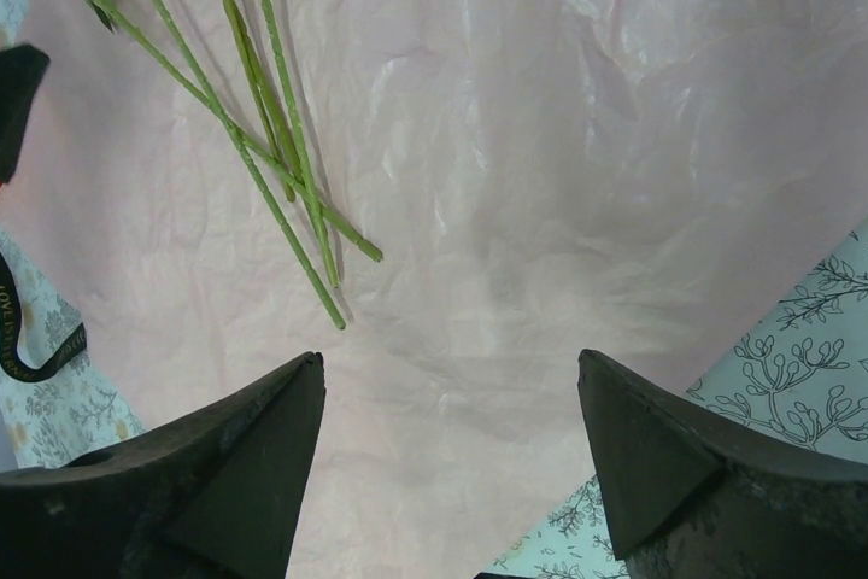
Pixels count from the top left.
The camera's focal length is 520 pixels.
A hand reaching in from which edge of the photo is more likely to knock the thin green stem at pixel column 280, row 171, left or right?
Left
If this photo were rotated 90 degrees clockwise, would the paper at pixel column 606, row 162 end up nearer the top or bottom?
Bottom
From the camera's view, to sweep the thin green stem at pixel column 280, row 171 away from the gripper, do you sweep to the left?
Yes
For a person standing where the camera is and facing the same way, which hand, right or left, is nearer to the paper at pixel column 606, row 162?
Right
